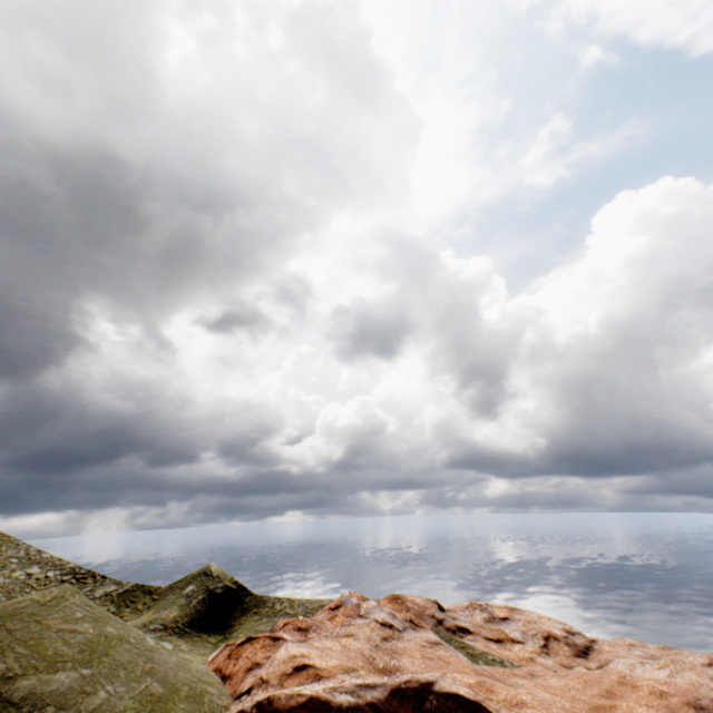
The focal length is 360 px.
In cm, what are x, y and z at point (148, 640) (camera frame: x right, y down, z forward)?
(-1043, 1423, 1789)

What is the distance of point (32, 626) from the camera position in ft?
48.0

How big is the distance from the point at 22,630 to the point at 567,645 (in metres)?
41.2

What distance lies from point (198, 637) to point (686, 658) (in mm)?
40094

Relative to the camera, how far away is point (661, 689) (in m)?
24.2

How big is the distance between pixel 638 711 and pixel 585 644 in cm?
1438

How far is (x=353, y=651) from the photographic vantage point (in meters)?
21.3

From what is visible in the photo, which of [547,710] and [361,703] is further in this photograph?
[547,710]

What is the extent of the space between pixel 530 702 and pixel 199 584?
28097 millimetres

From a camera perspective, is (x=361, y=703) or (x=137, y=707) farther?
(x=361, y=703)

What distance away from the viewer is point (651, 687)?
24.3 meters

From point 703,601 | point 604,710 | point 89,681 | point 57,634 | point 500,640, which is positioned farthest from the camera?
point 703,601

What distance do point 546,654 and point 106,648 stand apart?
3467 cm

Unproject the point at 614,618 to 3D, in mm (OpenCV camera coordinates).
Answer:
(51138, 52022, 70688)

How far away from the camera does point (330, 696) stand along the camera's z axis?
15.5 metres

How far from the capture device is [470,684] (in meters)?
19.1

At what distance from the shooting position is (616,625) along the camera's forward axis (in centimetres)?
6738

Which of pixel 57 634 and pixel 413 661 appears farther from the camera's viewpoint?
pixel 413 661

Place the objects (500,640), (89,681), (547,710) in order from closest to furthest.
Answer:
(89,681)
(547,710)
(500,640)

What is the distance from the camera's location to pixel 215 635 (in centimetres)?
2923

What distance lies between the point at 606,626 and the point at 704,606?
2887cm

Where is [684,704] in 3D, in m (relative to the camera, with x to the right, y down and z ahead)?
(21.01, 22.29, 22.83)

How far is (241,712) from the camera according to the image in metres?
15.0
